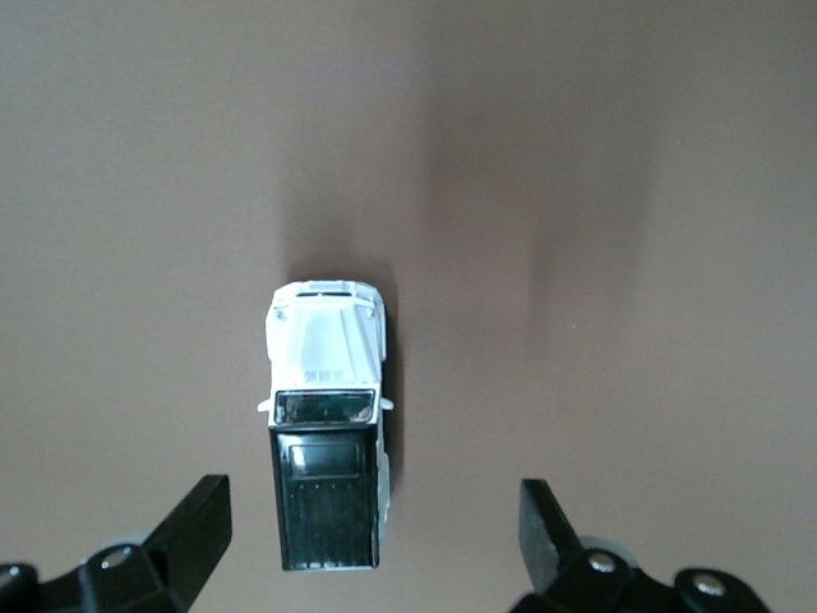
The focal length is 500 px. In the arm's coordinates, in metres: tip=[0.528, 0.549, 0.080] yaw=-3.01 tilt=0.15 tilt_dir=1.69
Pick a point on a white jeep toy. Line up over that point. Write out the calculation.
White jeep toy: pixel (324, 422)
Spot straight below the gripper: (384, 427)
Gap right in the image: about -0.023 m
Gap up in the image: about 0.006 m
Image right, in the arm's axes = (cos(yaw), sin(yaw)) = (cos(-3.01), sin(-3.01)) = (-0.991, -0.131)
Image up, in the arm's axes = (-sin(yaw), cos(yaw)) = (0.131, -0.991)
Move = gap right * image right + gap up * image up = -0.023 * (-0.991, -0.131) + 0.006 * (0.131, -0.991) = (0.024, -0.003) m
Goal = tip + move = (0.528, 0.549) + (0.024, -0.003) = (0.552, 0.546) m
Length of the move = sqrt(0.024^2 + (-0.003)^2) = 0.024 m
Lined up before moving (within 0.02 m)? 0.024 >= 0.02, so no
